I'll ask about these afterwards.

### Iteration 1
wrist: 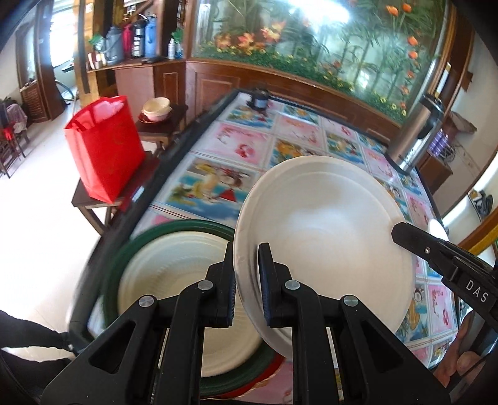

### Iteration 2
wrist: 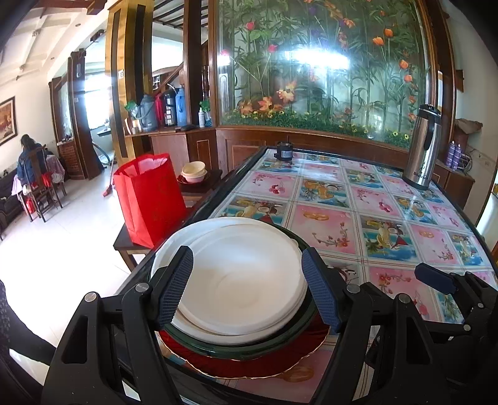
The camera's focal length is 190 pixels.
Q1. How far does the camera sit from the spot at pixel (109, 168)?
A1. 116.2 in

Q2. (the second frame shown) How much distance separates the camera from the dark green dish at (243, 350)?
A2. 4.2 in

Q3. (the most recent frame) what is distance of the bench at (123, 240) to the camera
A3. 27.5 in

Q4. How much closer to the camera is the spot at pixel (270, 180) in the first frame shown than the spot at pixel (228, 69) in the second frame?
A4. 44.2 in

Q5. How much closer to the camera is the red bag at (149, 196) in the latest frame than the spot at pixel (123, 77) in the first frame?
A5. 17.1 in

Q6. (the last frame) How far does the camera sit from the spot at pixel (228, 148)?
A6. 60.6 in

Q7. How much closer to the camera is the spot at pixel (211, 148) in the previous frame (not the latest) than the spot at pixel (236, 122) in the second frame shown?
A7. 41.8 in

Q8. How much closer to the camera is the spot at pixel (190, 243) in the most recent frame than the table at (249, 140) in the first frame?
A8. 8.7 in

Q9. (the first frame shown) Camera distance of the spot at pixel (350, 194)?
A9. 6.0 in

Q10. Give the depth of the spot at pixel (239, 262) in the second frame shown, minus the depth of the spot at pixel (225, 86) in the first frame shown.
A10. -38.1 in

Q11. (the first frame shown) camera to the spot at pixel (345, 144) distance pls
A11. 20.3 in

